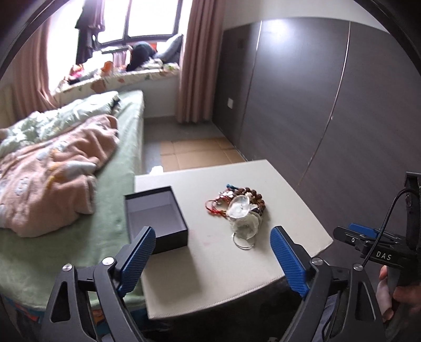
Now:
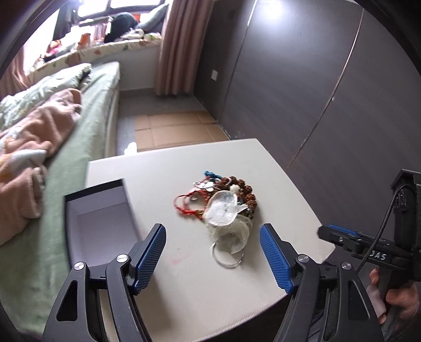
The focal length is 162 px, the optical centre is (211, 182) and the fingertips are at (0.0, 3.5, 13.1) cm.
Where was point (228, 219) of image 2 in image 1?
[243, 213]
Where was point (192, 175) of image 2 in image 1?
[217, 186]
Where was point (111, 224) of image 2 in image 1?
[158, 218]
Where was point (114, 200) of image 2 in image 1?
[161, 202]
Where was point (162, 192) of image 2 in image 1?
[195, 199]
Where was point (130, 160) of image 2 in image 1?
[167, 176]
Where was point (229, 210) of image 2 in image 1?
[244, 208]
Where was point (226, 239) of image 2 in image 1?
[243, 229]
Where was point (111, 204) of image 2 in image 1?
[158, 205]
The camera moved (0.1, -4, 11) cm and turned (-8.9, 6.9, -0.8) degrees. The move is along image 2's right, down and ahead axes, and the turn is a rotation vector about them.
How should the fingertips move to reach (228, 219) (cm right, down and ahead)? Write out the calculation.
Match in image 1: (243, 213)
Lens distortion: small
Corrected for the turn = (243, 213) rotated by (8.9, -6.9, 0.8) degrees = (222, 187)
Shift in y = 187 - 219 = -32 px
Pixels from centre = 187 - 182 = 5 px
Depth = (focal length × move down - pixels from centre × move ahead) / shift = (162 × (-4) - 5 × 11) / (-32) = (-648 - 55) / (-32) = -703 / (-32) = 22.0 cm
Right of the camera = (x - centre x) × depth / focal length = (228 - 211) × 22.0 / 162 = 2.3 cm
Down from the camera = (y - centre y) × depth / focal length = (219 - 182) × 22.0 / 162 = 5.0 cm
From the fingertips = (right, down, depth) - fingertips = (2.3, 5.0, 22.0) - (0.0, 3.5, 13.1) = (2.3, 1.5, 8.9) cm
Between the fingers? no
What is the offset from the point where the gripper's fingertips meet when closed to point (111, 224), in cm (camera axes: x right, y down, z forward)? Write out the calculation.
Match in image 1: (158, 218)
Lens distortion: too large to triangulate
Estimated depth ≈ 21.0 cm
Right of the camera ≈ -15.5 cm
Down from the camera ≈ 6.4 cm
From the fingertips = (right, down, depth) - fingertips = (-15.5, 6.4, 21.0) - (0.0, 3.5, 13.1) = (-15.5, 2.9, 7.9) cm
Between the fingers? no
